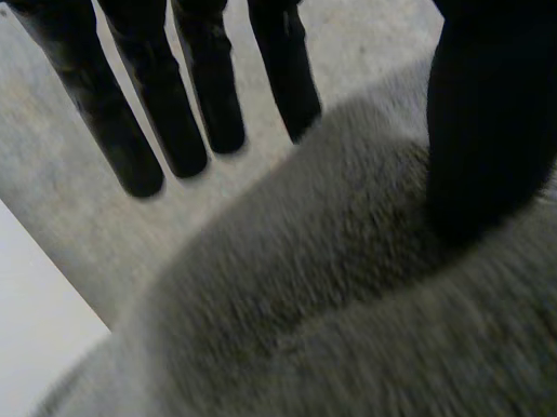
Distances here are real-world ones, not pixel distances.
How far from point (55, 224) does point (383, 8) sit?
0.433 m

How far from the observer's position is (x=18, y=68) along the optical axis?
0.441 meters

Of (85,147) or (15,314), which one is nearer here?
(15,314)

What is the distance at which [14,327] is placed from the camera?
0.353 metres

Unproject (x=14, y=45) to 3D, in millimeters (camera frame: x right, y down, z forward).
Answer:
(-277, -171, 441)

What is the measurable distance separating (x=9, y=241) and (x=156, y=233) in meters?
0.140

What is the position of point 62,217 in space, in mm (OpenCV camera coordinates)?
(-231, 10, 448)

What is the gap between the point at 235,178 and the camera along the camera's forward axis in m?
0.467

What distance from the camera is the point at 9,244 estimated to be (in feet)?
1.319

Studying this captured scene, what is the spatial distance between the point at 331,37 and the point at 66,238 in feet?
1.193

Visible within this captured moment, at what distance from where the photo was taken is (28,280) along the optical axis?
1.295 ft

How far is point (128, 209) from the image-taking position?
455 mm

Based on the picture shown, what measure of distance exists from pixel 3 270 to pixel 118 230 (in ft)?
0.371

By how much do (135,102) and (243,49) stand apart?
0.130 meters

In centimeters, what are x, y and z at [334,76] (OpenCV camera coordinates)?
(6.3, -14.8, 47.8)

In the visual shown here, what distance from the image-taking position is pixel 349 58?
18.87 inches

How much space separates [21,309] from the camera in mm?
369

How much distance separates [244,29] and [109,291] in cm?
32.0

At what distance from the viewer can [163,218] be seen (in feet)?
1.507

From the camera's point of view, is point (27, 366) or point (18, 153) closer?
point (27, 366)

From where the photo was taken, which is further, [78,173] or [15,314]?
[78,173]
